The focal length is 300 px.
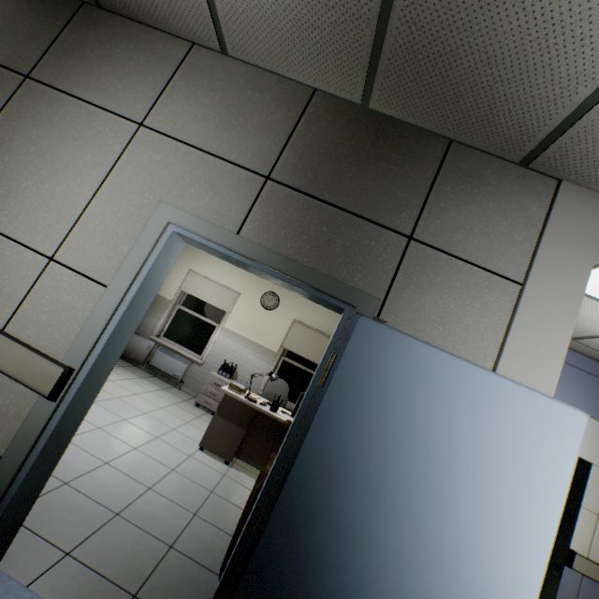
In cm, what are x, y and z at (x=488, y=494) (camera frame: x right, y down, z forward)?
(81, 84, 129)

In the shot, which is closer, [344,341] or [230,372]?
[344,341]

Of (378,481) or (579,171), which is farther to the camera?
(579,171)

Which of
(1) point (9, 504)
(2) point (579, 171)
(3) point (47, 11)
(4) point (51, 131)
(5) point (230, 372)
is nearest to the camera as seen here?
(1) point (9, 504)

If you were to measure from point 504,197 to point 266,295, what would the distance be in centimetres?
540

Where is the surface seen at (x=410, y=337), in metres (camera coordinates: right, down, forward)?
(0.55, 0.19, 1.48)

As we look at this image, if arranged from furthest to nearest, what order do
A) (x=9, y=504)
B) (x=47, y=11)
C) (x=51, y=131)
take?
(x=47, y=11) > (x=51, y=131) > (x=9, y=504)

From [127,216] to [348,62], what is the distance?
1.54 m

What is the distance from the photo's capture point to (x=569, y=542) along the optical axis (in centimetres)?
333

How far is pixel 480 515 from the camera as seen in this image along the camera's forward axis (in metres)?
1.27

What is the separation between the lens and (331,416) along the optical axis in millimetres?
1429

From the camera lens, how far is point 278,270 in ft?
5.47

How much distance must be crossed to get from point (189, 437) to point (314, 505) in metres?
3.61

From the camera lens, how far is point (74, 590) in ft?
5.58

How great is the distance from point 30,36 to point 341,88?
2.23 meters

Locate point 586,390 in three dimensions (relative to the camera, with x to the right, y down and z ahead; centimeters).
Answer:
(352, 112, 368)

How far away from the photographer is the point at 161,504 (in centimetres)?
272

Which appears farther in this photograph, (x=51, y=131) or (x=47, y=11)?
(x=47, y=11)

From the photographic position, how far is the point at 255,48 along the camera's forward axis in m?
1.85

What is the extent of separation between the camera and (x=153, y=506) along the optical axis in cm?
264

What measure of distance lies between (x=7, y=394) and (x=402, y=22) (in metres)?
2.71

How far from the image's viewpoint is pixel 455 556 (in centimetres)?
125

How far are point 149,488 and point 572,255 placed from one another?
377cm
